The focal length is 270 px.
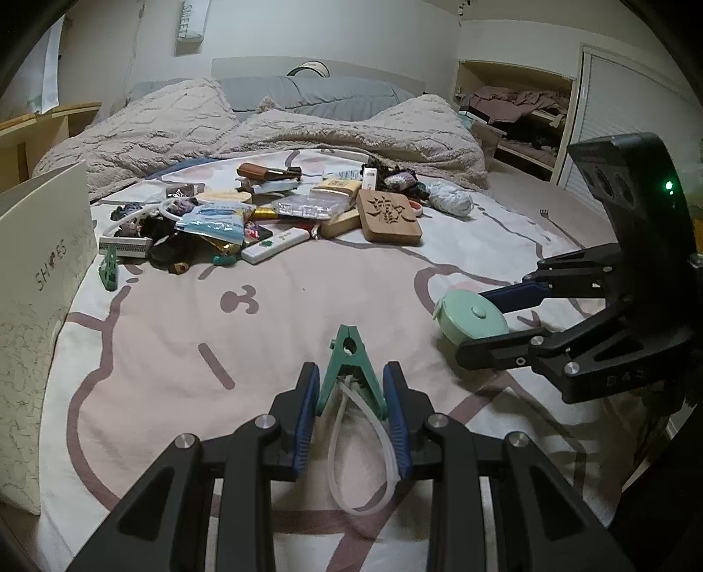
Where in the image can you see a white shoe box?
[40,282]

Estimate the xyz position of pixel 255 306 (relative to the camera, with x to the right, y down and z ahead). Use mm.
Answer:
(-65, 3, 181)

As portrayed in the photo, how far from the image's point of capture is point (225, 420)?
115 mm

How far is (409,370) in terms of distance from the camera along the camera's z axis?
148 mm

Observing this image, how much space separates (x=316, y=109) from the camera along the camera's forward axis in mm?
776

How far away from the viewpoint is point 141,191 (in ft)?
1.165

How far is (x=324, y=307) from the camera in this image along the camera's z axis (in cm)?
18.7

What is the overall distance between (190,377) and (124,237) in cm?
18.8

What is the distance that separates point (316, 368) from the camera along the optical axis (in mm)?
115

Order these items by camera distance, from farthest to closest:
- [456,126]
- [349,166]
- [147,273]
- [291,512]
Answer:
[456,126] → [349,166] → [147,273] → [291,512]

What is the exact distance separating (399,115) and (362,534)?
2.853 feet

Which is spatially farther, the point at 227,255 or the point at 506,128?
the point at 506,128

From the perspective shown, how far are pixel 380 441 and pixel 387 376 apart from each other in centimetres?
3.2

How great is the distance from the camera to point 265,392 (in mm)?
131

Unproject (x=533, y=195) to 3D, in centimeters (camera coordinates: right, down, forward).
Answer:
(61.1, -35.4, 69.5)

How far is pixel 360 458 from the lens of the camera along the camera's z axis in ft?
0.353

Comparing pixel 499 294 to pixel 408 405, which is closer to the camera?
pixel 408 405

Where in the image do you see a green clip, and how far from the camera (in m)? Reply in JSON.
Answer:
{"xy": [350, 365], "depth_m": 0.119}

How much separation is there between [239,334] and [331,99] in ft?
3.203

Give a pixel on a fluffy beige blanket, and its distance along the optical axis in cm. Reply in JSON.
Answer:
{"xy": [264, 128], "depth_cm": 53.2}
